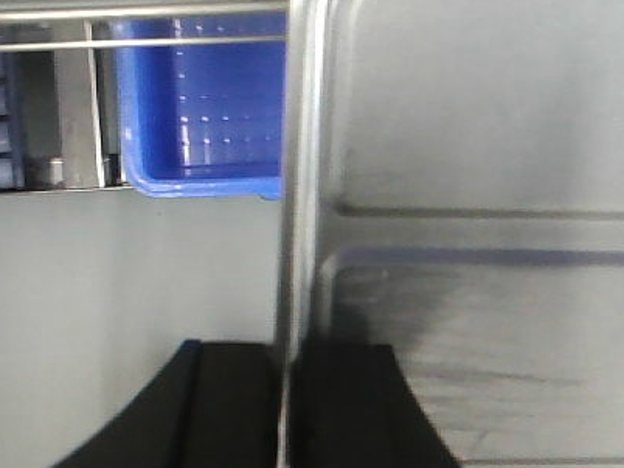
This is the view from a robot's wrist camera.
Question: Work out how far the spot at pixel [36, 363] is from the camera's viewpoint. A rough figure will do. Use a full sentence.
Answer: From the lens, the spot at pixel [36, 363] is about 992 mm away.

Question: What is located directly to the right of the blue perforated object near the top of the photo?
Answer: A shiny metal rim or divider is directly to the right of the blue perforated object.

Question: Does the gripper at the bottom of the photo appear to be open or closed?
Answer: The gripper appears to be closed, as its two dark fingers are nearly together.

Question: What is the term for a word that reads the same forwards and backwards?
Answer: A palindrome.

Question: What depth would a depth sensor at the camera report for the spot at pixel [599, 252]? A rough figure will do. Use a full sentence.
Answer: The range from the camera to the spot at pixel [599, 252] is 130 mm.

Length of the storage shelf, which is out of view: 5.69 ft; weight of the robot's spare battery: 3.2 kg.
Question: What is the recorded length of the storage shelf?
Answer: The recorded length of the storage shelf is 5.69 ft.

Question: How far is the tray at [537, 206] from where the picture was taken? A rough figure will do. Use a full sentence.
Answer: The depth of the tray at [537, 206] is 126 mm.

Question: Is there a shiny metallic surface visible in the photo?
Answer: Yes, there is.

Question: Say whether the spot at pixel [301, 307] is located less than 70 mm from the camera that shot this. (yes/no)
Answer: no

